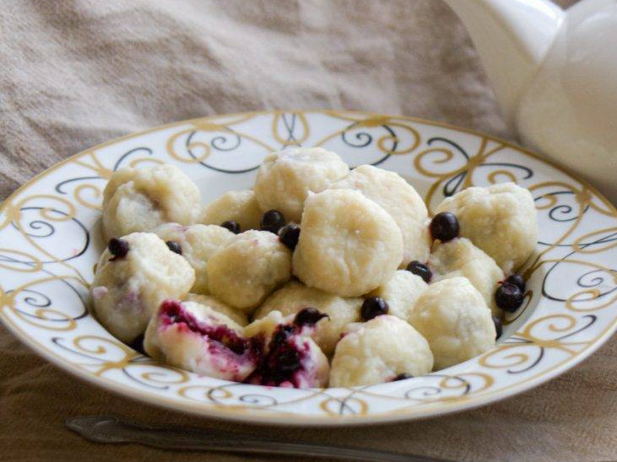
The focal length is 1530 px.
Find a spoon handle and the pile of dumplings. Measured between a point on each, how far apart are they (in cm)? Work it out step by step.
Spoon handle: at (273, 447), depth: about 48.5 cm
Pile of dumplings: at (309, 272), depth: about 52.0 cm
Difference in the image plane: about 5.5 cm
Depth difference = 52.0 - 48.5 = 3.5 cm
Straight-line distance = sqrt(difference in the image plane^2 + depth difference^2) = sqrt(5.5^2 + 3.5^2) = 6.5 cm
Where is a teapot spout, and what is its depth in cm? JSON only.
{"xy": [495, 21], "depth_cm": 62.1}
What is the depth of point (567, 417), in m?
0.517
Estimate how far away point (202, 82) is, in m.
0.695
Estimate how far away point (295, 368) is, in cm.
49.0
